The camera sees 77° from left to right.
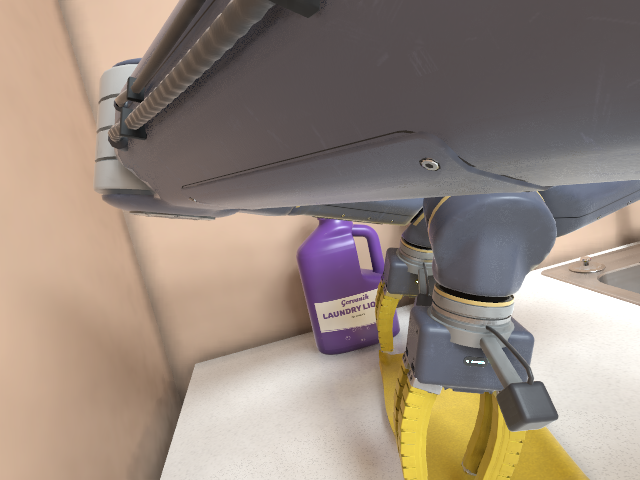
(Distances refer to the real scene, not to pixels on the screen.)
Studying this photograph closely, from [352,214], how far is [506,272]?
16.7 cm

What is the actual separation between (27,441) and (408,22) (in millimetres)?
463

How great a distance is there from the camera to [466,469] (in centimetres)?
37.6

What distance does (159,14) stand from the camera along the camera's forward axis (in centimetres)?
73.3

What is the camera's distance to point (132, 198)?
0.25 metres

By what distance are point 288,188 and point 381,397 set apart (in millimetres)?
523

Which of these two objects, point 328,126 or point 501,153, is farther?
point 328,126

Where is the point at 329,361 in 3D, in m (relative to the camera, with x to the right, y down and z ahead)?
(0.017, 0.218, 0.717)

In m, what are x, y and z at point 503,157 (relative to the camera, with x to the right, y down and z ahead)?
(0.032, -0.014, 0.069)

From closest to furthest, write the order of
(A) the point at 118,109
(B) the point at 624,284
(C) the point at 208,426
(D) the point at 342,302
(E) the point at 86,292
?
1. (A) the point at 118,109
2. (E) the point at 86,292
3. (C) the point at 208,426
4. (D) the point at 342,302
5. (B) the point at 624,284

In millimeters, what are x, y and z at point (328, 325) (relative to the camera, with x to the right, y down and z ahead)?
(15, 154, 721)

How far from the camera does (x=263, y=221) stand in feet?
2.68

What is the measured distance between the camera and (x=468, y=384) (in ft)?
1.05

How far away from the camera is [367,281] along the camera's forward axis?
0.72 meters

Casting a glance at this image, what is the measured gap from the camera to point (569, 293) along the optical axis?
777mm

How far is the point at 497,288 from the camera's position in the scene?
29.9cm

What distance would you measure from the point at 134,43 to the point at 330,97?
80.5 cm

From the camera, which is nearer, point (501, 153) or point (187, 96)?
point (501, 153)

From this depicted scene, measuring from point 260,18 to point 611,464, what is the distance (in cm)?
50.2

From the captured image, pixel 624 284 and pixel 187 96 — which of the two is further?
pixel 624 284

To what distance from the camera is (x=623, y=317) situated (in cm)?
64.8

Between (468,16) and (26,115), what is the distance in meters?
0.60

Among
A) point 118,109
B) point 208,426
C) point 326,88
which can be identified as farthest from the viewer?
point 208,426
